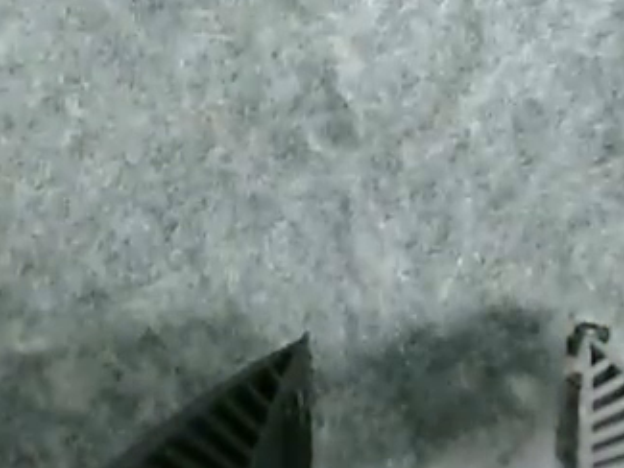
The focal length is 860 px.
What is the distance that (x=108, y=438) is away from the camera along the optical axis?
0.134m

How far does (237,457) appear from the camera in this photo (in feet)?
0.349

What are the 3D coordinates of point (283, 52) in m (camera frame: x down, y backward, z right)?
(-0.028, -0.135, -0.004)

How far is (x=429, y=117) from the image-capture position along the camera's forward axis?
0.427 feet

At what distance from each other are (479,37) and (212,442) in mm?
71

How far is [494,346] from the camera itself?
0.125 m

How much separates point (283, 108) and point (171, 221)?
2.5 centimetres

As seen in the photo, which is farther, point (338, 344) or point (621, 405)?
point (338, 344)

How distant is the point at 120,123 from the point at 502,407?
7.3 centimetres

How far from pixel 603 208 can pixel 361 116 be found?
1.51 inches

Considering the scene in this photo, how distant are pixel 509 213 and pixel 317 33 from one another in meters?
0.041

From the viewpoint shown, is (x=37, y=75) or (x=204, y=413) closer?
(x=204, y=413)

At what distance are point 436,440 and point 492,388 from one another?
0.011 metres

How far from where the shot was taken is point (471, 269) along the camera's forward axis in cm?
12.7

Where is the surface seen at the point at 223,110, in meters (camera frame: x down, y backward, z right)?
(-0.019, -0.136, -0.014)

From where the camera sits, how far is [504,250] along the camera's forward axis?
12.6 cm

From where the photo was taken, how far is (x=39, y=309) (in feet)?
0.453

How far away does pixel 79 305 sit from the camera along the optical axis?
137mm

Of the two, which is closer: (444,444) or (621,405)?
(621,405)

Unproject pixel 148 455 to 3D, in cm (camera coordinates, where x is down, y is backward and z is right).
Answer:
(2.6, -10.3, -1.9)

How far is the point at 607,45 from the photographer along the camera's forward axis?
0.126 meters
